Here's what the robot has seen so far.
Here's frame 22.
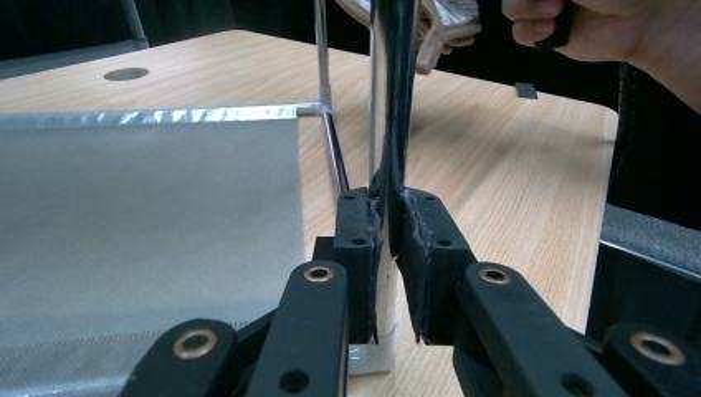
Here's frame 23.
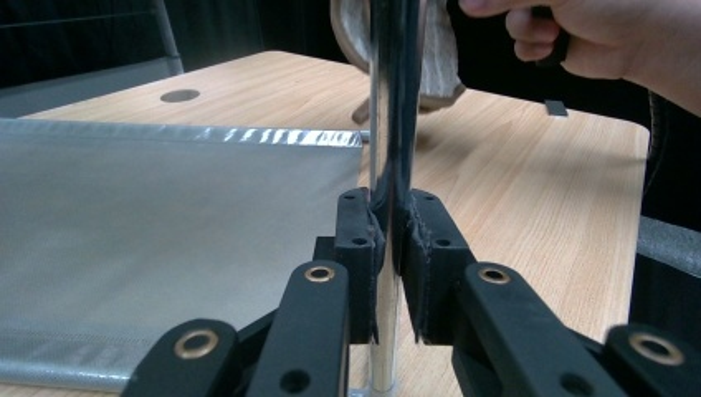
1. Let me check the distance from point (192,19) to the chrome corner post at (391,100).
approx. 88.8 inches
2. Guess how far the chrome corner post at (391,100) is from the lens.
approx. 3.0 inches
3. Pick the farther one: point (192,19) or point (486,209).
point (192,19)
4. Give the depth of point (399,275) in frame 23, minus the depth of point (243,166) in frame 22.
-7.1 inches
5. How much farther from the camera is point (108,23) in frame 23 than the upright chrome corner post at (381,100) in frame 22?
57.3 inches
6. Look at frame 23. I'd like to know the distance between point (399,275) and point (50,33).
approx. 78.0 inches
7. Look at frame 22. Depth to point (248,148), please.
approx. 11.8 inches
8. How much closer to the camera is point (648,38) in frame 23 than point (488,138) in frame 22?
3.8 inches
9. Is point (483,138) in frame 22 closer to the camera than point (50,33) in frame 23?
yes
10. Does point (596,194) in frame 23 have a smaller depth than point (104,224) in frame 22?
no
